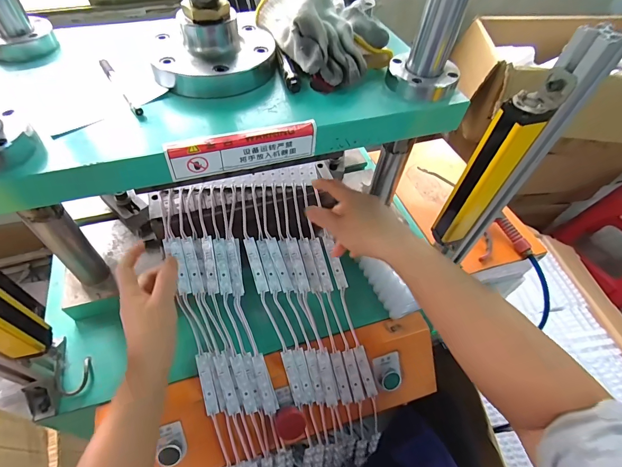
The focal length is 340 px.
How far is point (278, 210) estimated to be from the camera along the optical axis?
477mm

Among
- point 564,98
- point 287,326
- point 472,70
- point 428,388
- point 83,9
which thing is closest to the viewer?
point 564,98

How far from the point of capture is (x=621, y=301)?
1319mm

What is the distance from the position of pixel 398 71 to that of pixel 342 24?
0.08 metres

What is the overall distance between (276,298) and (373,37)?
13.12 inches

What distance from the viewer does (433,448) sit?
1.940 ft

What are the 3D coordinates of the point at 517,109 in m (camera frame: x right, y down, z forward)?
(0.179, -0.108, 0.309)

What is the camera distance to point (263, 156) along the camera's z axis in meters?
0.34

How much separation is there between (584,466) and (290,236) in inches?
13.93

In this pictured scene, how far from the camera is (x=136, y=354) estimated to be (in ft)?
1.12

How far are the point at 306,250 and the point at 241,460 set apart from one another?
0.28 metres

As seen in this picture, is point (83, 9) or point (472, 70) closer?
point (83, 9)

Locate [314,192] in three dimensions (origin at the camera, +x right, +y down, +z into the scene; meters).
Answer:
(0.003, -0.058, 0.488)

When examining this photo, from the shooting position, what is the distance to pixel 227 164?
33.2cm

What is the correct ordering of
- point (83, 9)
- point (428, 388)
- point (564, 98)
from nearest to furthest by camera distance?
point (564, 98)
point (428, 388)
point (83, 9)

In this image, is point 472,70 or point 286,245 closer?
point 286,245

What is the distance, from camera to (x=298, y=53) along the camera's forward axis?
0.37m

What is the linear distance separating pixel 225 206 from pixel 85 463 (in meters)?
0.31

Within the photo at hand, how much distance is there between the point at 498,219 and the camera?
1.941 feet

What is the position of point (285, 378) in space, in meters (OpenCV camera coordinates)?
(-0.035, 0.189, 0.438)

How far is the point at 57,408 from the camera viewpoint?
0.38 m

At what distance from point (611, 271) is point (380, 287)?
1.63 m
